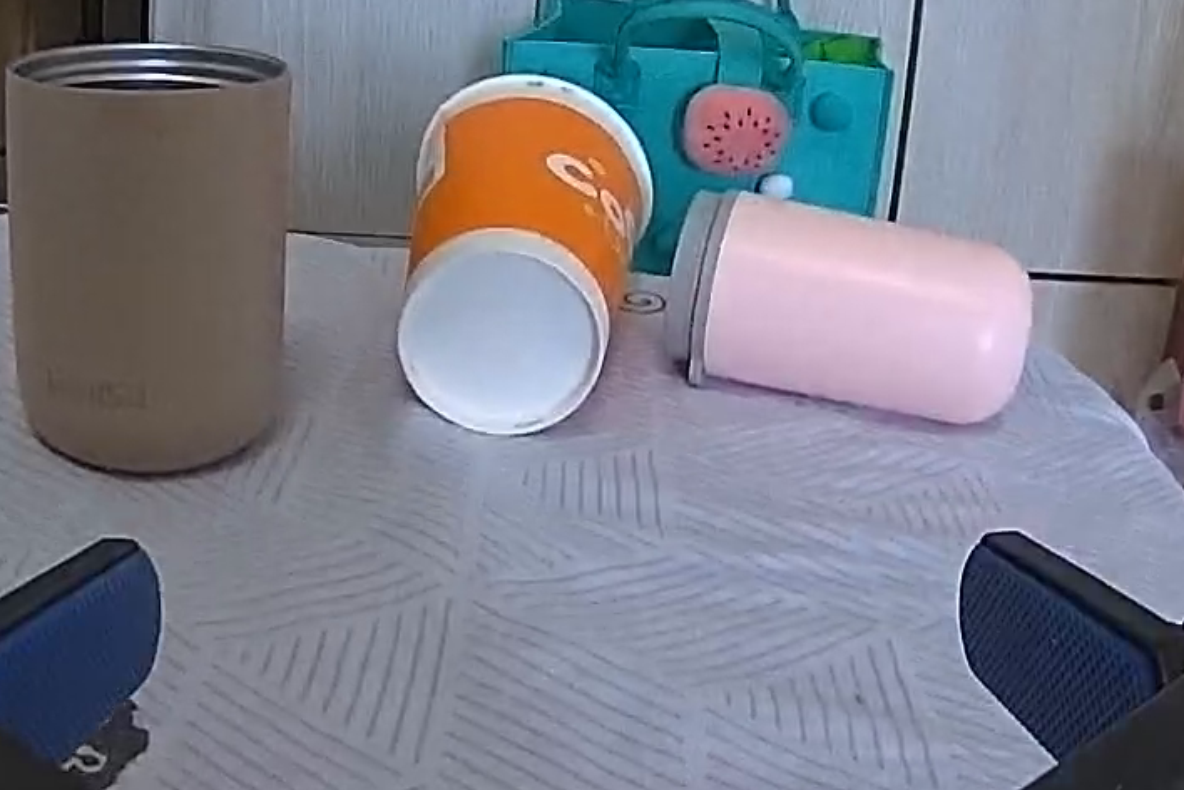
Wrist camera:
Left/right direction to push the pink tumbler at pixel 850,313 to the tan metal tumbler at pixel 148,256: left.
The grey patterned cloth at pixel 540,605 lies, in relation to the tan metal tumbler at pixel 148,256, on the right side of it in the image.
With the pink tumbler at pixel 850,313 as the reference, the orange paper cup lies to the left in the picture.
